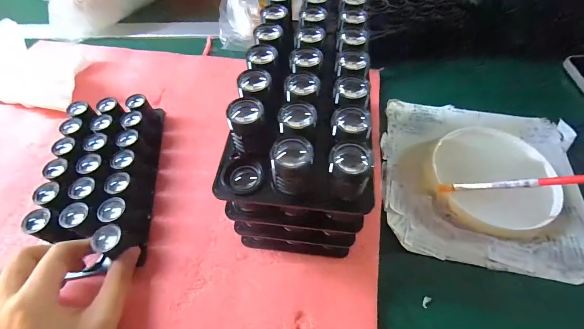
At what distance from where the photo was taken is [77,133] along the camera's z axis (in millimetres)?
290

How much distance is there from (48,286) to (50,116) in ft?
0.82

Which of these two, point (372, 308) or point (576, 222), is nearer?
point (372, 308)

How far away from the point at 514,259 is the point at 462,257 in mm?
46

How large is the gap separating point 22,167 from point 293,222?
328mm

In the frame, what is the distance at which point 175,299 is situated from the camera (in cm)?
23.4

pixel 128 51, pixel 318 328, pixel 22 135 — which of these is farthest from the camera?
pixel 128 51

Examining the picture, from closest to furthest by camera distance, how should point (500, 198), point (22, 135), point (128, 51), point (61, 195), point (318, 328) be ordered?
point (318, 328), point (61, 195), point (500, 198), point (22, 135), point (128, 51)

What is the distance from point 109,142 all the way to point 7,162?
14.0 cm

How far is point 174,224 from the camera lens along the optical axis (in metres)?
0.27

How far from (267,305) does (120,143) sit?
8.51 inches

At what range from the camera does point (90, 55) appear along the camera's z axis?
398 millimetres

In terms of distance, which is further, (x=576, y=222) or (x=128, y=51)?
(x=128, y=51)

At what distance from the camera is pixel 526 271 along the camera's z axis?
0.808ft

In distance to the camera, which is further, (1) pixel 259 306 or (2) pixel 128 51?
(2) pixel 128 51

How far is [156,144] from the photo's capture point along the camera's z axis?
313 mm

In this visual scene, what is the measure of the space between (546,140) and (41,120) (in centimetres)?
61.2

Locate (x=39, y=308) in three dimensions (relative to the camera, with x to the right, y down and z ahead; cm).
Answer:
(-16.5, 9.4, 17.9)

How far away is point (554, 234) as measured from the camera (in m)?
0.26

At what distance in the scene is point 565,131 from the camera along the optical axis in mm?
315

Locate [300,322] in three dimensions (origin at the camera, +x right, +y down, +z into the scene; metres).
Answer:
(0.007, 0.128, 0.223)

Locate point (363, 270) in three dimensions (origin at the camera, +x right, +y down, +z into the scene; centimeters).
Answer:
(6.3, 9.4, 24.2)

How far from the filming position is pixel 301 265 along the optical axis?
247 mm
